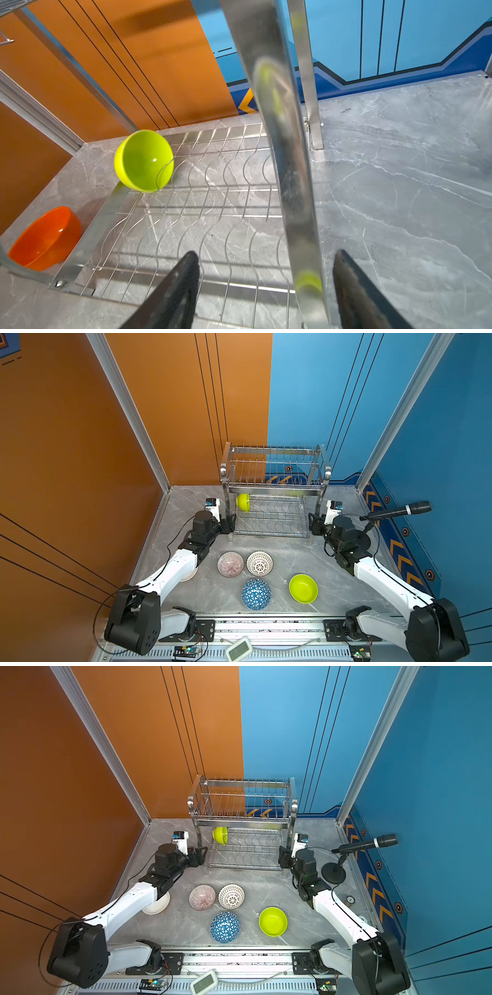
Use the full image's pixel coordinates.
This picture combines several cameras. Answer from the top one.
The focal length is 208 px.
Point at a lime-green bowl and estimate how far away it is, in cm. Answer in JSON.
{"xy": [143, 160], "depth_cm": 41.8}
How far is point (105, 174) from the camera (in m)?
0.563
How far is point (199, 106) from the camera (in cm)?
59.8
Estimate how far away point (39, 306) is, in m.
0.358
